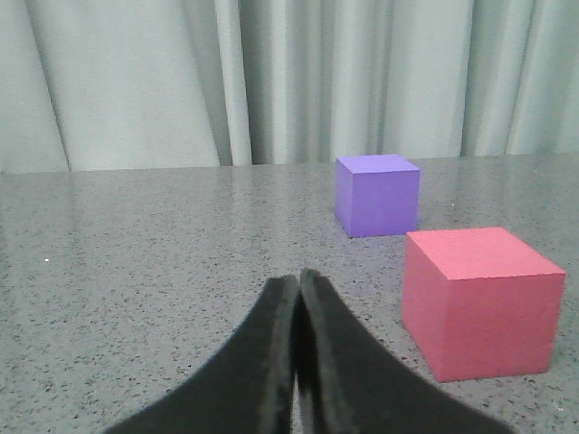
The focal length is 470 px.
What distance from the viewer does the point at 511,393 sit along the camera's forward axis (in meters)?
0.235

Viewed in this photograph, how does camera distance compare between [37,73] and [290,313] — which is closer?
[290,313]

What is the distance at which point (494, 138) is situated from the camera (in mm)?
686

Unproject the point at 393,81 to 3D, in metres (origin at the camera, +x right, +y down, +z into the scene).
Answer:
(0.149, -0.195, 0.668)

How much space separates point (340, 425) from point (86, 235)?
41.2cm

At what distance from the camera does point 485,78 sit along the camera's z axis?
0.663 meters

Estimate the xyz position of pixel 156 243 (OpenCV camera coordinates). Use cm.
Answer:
(-11.4, 2.3, 41.0)

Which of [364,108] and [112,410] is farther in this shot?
[364,108]

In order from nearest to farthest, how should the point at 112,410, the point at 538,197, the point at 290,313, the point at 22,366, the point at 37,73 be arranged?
the point at 290,313 → the point at 112,410 → the point at 22,366 → the point at 538,197 → the point at 37,73

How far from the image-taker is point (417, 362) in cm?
25.8

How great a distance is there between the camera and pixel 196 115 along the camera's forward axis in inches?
24.86

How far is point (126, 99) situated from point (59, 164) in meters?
0.126

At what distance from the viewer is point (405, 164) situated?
0.414 m

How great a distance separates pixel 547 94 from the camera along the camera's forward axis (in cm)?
67.9

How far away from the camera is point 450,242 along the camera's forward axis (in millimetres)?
262

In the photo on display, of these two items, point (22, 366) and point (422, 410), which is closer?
point (422, 410)

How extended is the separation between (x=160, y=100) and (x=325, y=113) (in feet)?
0.740

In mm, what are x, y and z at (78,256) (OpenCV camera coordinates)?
(-171, 32, 388)

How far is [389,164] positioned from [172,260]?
204mm

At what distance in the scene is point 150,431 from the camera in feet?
0.194

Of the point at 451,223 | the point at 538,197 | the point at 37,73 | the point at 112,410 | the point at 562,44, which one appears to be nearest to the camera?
the point at 112,410

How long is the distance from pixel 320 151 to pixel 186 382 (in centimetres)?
63.0

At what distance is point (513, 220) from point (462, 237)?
0.214m
